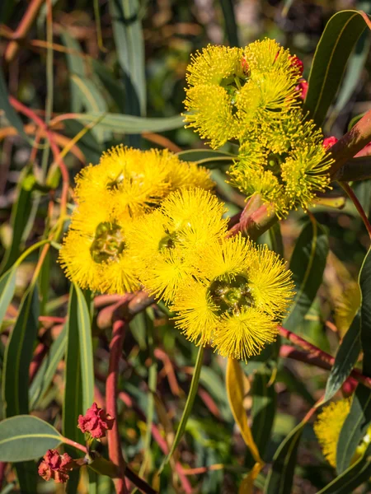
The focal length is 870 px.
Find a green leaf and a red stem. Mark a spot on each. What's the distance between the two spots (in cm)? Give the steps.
Green leaf: pixel (72, 385), depth ≈ 55.4 cm
Red stem: pixel (112, 403), depth ≈ 51.1 cm
Offset in the image plane ≈ 3.0 cm
Depth offset = 55.4 − 51.1 = 4.3 cm
Straight-line distance = √(offset in the image plane² + depth offset²) = √(3.0² + 4.3²) = 5.2 cm
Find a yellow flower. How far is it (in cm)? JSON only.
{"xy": [136, 179], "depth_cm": 51.9}
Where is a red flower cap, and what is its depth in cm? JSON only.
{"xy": [96, 421], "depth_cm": 46.2}
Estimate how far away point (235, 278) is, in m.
0.45
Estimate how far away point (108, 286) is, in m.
0.51
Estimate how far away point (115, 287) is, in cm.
50.6
